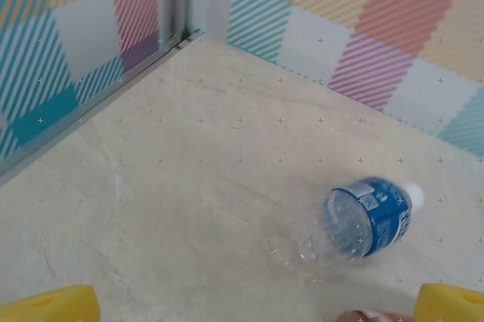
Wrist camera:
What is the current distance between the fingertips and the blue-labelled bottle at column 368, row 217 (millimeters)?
roughly 180mm
